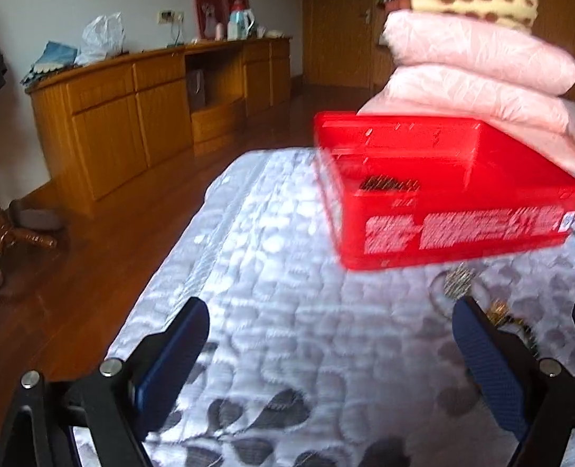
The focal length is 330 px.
Give me the direct distance from the spot at [458, 245] to the spot at [276, 158]. In m, please.
Answer:
I get 0.288 m.
Give me the direct distance from the spot at [309, 357] to the spot at [163, 133]. In m, please.
Answer:
I get 1.708 m.
Give me the direct distance from the spot at [382, 254] to the spot at [451, 82]. In m, please.
Answer:
I get 0.871 m.
I want to know how far the spot at [451, 82] is from the camera. In m, please.
Answer:
Depth: 0.827 m.
